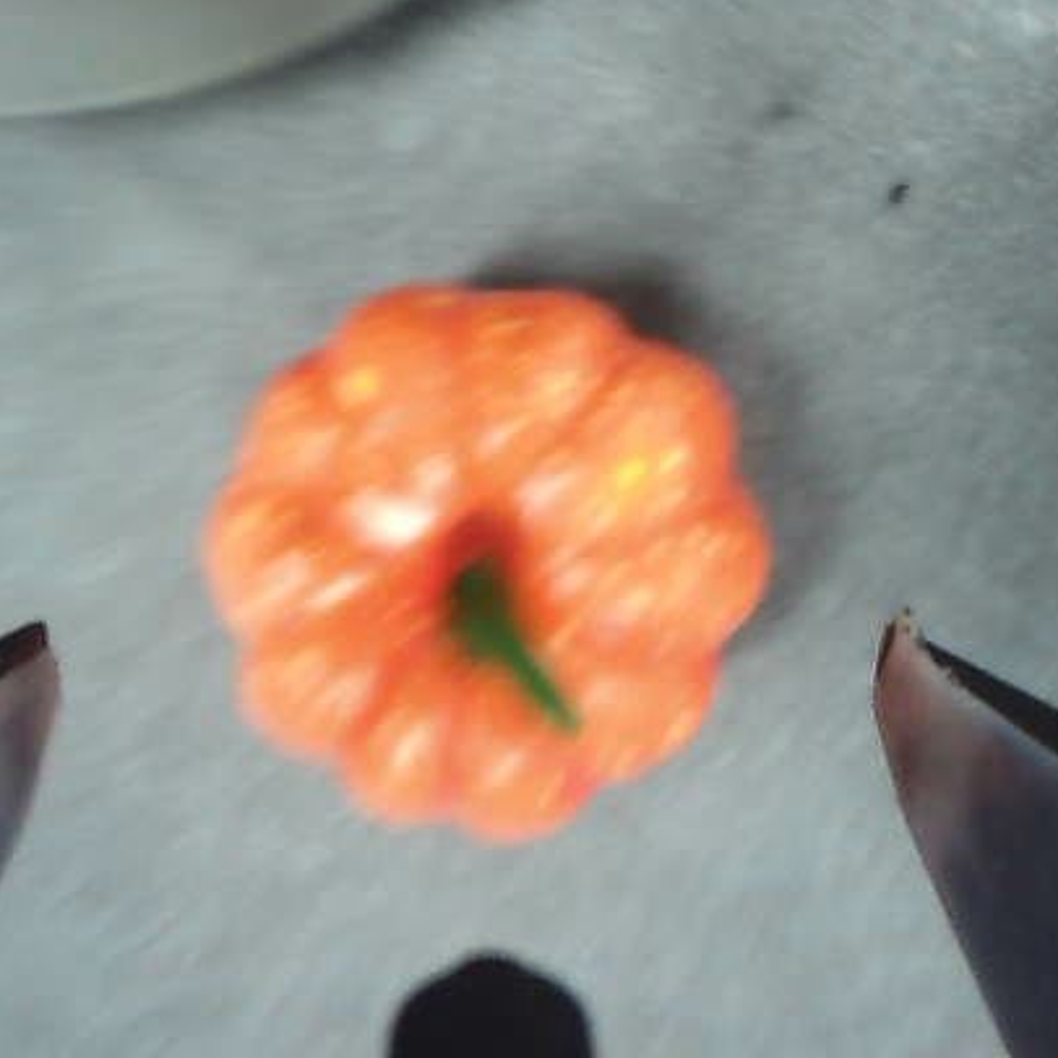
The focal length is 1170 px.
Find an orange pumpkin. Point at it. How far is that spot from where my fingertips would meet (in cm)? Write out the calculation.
Where the fingertips would meet: at (470, 655), depth ≈ 13.4 cm
Orange pumpkin: at (488, 543), depth ≈ 16.5 cm
Forward = object depth - fingertip depth = 16.5 - 13.4 = 3.1 cm
Right of the fingertips ≈ 0.2 cm
Down from the fingertips ≈ -1.0 cm
Straight-line distance = √(forward² + right² + down²) = √(3.1² + 0.2² + (-1.0)²) = 3.3 cm
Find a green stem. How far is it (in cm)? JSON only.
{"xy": [483, 616], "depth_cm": 16.5}
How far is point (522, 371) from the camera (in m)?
0.16
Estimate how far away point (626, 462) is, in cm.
16.1
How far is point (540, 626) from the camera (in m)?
0.16
